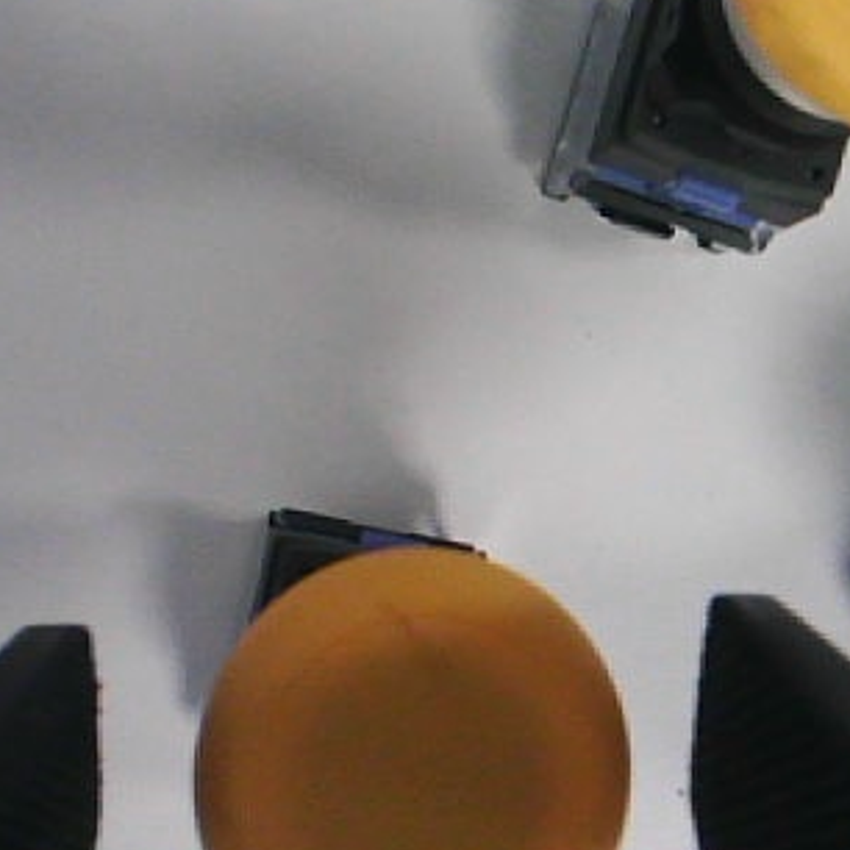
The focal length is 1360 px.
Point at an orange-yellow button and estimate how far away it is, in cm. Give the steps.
Position in the image: (409, 768)
Edge pixels: (207, 703), (620, 841)
Size in the image = sqrt((620 - 207)**2 + (841 - 703)**2) = 435 px
Real size ~ 4.0 cm
Distance = focal length * real size / size in the image = 1360 * 4.0 / 435 = 12.5 cm
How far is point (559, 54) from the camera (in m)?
0.209
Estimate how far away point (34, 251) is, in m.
0.199
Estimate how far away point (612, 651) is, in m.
0.206
